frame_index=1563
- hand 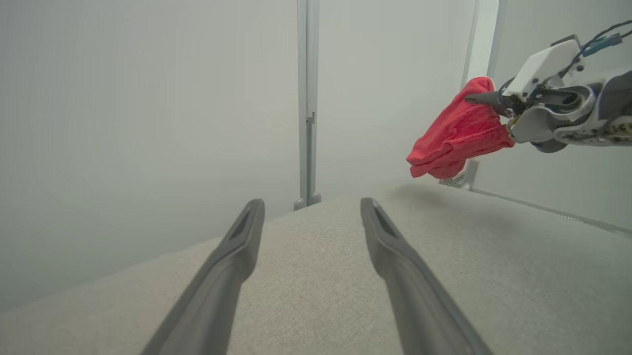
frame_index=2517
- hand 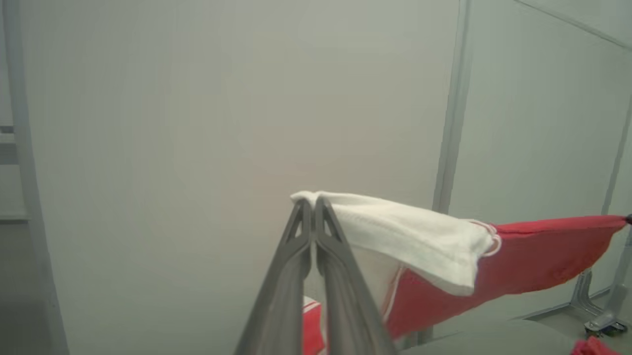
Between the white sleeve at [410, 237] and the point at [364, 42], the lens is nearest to the white sleeve at [410, 237].
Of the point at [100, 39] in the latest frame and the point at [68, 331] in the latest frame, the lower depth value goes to the point at [100, 39] in the latest frame.
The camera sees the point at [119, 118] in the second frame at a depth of 34.9 centimeters.
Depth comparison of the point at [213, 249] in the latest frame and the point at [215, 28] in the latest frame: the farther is the point at [213, 249] in the latest frame.
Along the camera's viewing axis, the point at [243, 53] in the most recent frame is 37.2 centimeters out.
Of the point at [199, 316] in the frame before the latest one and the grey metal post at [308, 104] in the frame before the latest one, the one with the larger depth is the grey metal post at [308, 104] in the frame before the latest one.
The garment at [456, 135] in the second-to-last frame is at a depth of 39.1 centimeters.
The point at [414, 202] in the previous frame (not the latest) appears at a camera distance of 42.7 centimeters.
